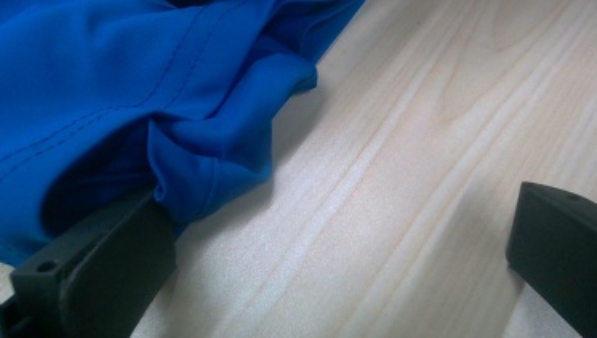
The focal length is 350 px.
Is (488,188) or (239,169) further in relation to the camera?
(488,188)

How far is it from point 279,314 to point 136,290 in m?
0.04

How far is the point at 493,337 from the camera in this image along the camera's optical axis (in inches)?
3.48

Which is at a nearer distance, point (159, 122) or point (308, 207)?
point (159, 122)

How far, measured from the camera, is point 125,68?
0.294 ft

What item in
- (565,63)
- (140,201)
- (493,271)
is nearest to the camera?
(140,201)

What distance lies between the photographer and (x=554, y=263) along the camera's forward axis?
0.07 metres

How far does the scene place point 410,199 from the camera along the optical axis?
0.343 feet

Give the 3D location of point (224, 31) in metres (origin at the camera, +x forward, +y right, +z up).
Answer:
(0.093, -0.019, 0.036)

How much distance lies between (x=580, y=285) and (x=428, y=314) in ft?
0.12

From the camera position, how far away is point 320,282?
0.10 metres

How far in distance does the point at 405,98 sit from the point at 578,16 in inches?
3.37

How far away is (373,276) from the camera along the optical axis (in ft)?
0.31

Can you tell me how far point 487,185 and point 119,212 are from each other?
0.10m

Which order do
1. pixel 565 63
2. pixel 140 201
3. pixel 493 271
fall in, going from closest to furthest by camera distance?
1. pixel 140 201
2. pixel 493 271
3. pixel 565 63

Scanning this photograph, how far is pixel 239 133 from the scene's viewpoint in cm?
8.4

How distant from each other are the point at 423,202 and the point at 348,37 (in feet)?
0.23

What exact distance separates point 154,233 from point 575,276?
8.7 centimetres

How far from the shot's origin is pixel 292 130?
0.12 metres

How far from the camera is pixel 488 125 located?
115mm

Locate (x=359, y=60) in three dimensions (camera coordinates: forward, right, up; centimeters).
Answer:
(12.7, 2.2, 4.0)

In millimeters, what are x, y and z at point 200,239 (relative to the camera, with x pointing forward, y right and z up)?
(100, -28, -20)
